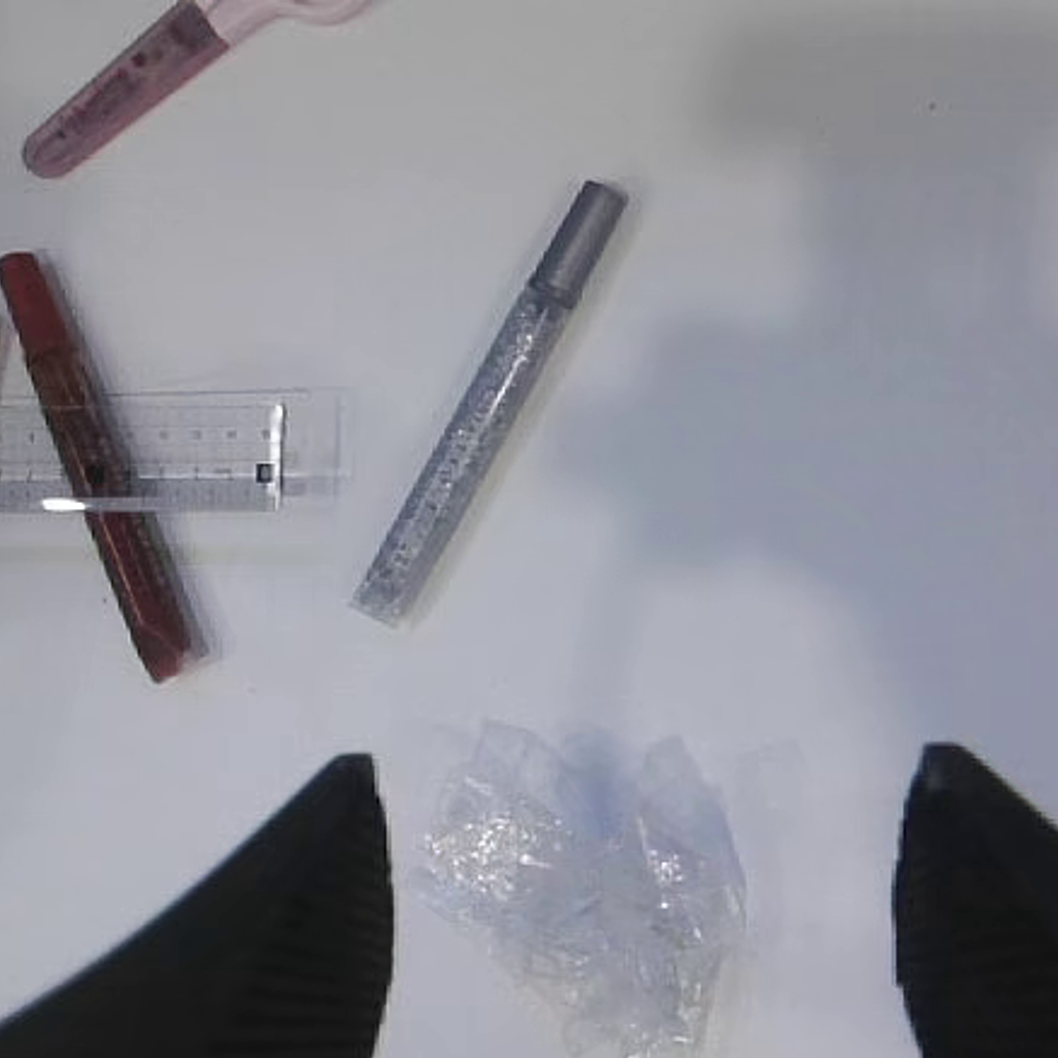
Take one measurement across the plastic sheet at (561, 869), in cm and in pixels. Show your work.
True span: about 8.4 cm
Endpoints: (434, 821), (737, 936)
Apparent span = sqrt((737 - 434)^2 + (936 - 821)^2) = 324 px
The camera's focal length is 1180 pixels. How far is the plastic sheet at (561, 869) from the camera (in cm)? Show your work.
Distance = focal length * true span / apparent span = 1180 * 8.4 / 324 = 30.6 cm
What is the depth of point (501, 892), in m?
0.311
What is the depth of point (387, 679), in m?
0.321
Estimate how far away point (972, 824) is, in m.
0.099
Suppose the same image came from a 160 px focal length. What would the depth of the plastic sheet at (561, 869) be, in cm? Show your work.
Distance = focal length * true span / apparent span = 160 * 8.4 / 324 = 4.1 cm
